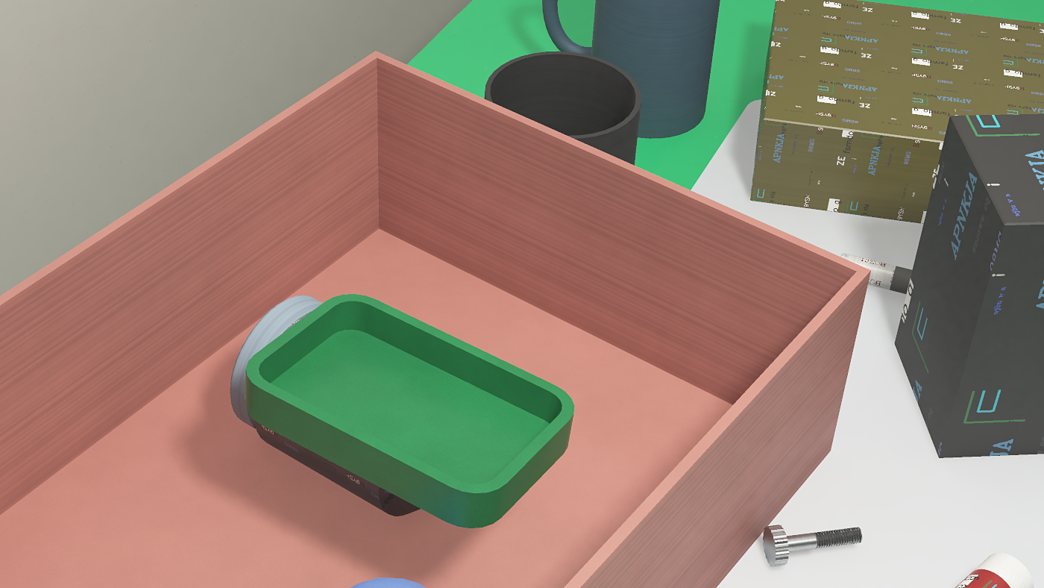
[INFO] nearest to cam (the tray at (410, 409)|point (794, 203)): The tray at (410, 409)
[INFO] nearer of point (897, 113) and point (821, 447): Point (821, 447)
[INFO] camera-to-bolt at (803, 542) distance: 82.9cm
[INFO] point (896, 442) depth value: 90.1cm
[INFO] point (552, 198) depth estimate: 91.4cm
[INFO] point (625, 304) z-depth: 92.2cm
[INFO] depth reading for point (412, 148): 96.0cm
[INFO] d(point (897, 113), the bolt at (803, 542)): 31.2cm
